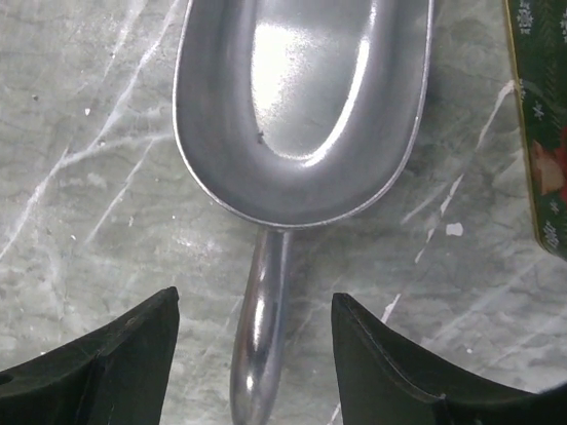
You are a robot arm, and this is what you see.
how far ahead along the gripper direction is the metal scoop
8.4 cm.
Tell me the sideways offset of the metal scoop relative to the end effector.
Right by 1.8 cm.
